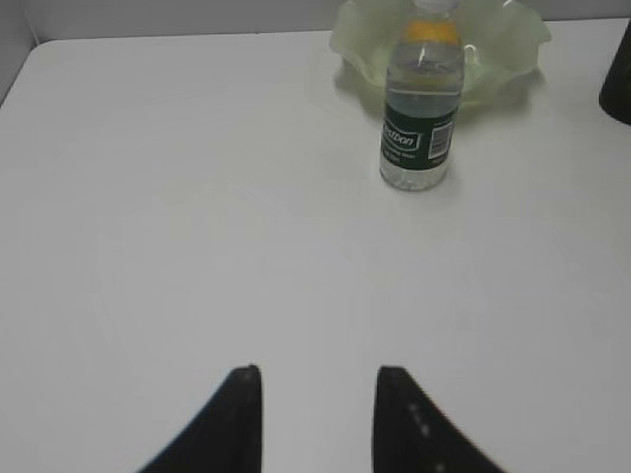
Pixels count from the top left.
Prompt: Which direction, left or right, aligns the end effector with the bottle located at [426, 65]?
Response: right

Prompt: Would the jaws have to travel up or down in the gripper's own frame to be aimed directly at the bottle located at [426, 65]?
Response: up

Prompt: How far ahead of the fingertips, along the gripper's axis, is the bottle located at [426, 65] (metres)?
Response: 0.342 metres

